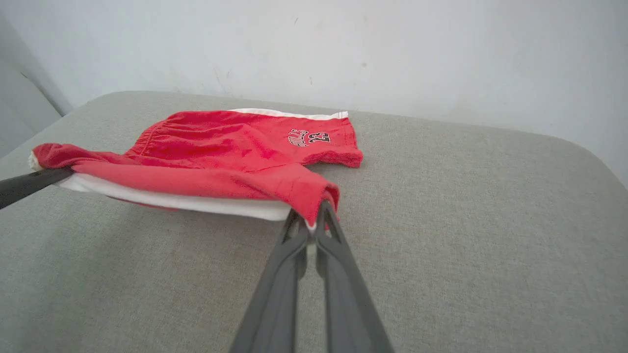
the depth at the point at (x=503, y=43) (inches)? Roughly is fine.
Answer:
Maybe 17 in.
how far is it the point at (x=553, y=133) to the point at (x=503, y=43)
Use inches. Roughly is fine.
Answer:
Looks like 11 in.
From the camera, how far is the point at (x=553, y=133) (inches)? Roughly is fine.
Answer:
The point at (x=553, y=133) sits about 21 in away.
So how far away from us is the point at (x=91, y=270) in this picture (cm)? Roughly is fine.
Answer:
That's 25 cm.
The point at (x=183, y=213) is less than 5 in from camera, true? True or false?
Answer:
False.
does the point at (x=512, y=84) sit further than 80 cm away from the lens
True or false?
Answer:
False.
